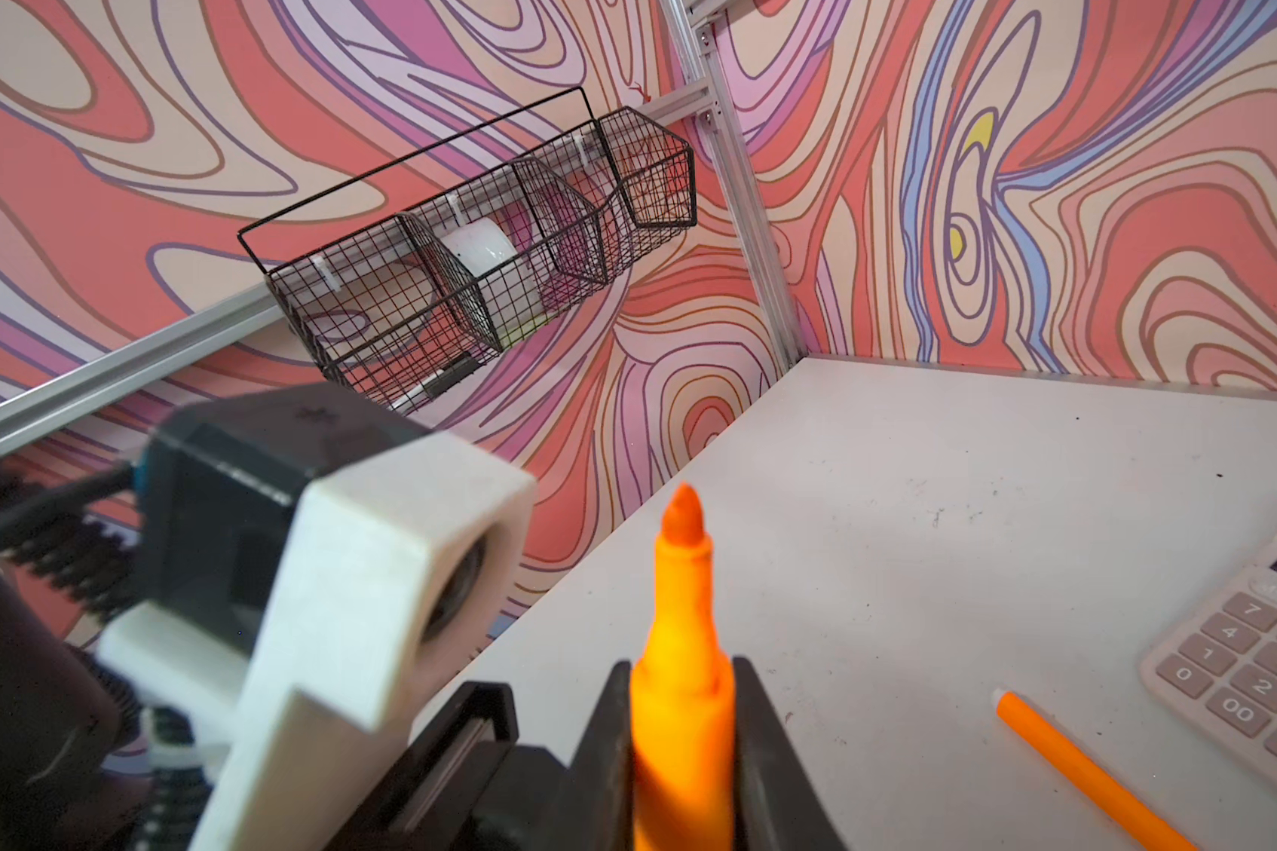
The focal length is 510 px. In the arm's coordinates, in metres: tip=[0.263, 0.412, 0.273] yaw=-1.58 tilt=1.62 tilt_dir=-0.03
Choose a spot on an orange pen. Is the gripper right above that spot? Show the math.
Orange pen: pixel (684, 691)
Where the gripper would land: below the picture
Error right in the picture ≈ 0.011 m
Error up in the picture ≈ -0.018 m, after correcting for the viewing angle (in raw pixels, the point is above the landing spot)
Picture right, in the arm's axes = (cos(yaw), sin(yaw)) = (cos(-1.58), sin(-1.58)) = (-0.009, -1.000)
Picture up, in the arm's axes = (-sin(yaw), cos(yaw)) = (1.000, -0.009)
Move = error right * picture right + error up * picture up = 0.011 * (-0.009, -1.000) + (-0.018) * (1.000, -0.009) = (-0.018, -0.011) m
New position = tip + move = (0.263, 0.412) + (-0.018, -0.011) = (0.245, 0.401) m
Distance to move = sqrt((-0.018)^2 + (-0.011)^2) = 0.021 m
Lined up (within 0.02 m)? 0.021 >= 0.02, so no
